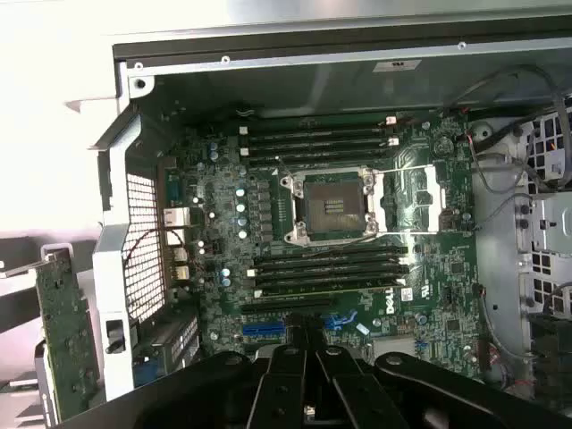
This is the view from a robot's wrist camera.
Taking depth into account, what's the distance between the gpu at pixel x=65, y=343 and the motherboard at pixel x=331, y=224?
~26.5cm
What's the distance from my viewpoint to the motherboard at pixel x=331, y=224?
~35.2cm
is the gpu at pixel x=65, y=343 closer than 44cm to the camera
yep
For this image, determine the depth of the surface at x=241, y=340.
~35.5cm
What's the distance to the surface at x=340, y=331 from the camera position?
~35.6cm
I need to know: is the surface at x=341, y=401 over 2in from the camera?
yep
